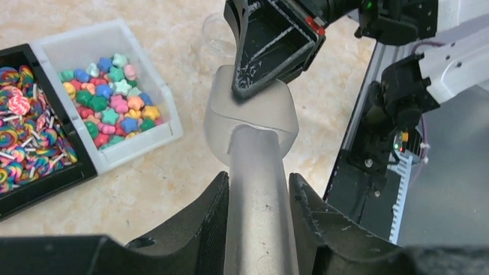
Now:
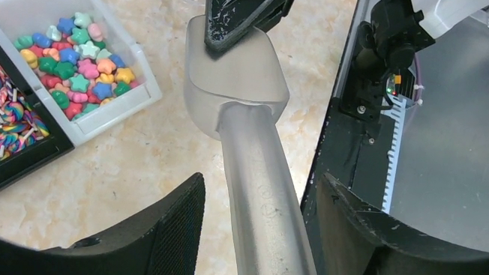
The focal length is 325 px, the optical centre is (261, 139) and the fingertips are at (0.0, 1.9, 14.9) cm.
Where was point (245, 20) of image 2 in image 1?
[269, 73]
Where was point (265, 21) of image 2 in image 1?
[286, 75]
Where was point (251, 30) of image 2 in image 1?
[274, 82]
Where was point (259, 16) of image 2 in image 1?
[282, 71]
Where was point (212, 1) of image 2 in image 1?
[242, 54]
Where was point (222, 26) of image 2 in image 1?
[248, 76]
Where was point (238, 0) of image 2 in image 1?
[265, 55]
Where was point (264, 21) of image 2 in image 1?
[286, 75]
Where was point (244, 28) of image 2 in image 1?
[267, 80]
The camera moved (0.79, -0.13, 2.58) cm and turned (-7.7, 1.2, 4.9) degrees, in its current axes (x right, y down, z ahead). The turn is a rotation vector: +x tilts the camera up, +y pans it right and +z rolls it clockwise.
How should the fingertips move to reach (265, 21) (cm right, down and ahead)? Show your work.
In image 1: (286, 75)
Lens distortion: small
With the camera's turn undone = (286, 75) rotated by (7.7, -1.2, -4.9) degrees = (272, 27)
Shift in x = 272 - 265 = 7 px, too small to triangulate
Depth ≈ 25.6 cm
Right of the camera = (x - centre x) · depth / focal length = (265 - 261) · 25.6 / 325 = 0.3 cm
Down from the camera = (y - centre y) · depth / focal length = (21 - 139) · 25.6 / 325 = -9.3 cm
Offset = (right, down, depth) - fingertips = (0.3, -9.3, 25.6) - (0.0, 1.9, 14.9) = (0.3, -11.2, 10.7) cm
Between the fingers? no
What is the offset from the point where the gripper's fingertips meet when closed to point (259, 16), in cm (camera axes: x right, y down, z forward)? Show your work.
In image 1: (282, 71)
Lens distortion: small
With the camera's turn undone = (282, 71) rotated by (7.7, -1.2, -4.9) degrees = (268, 23)
Shift in x = 268 - 259 = 9 px, too small to triangulate
Depth ≈ 23.7 cm
Right of the camera = (x - centre x) · depth / focal length = (259 - 261) · 23.7 / 325 = -0.1 cm
Down from the camera = (y - centre y) · depth / focal length = (16 - 139) · 23.7 / 325 = -9.0 cm
Offset = (right, down, depth) - fingertips = (-0.1, -9.0, 23.7) - (0.0, 1.9, 14.9) = (-0.1, -10.9, 8.8) cm
Between the fingers? no
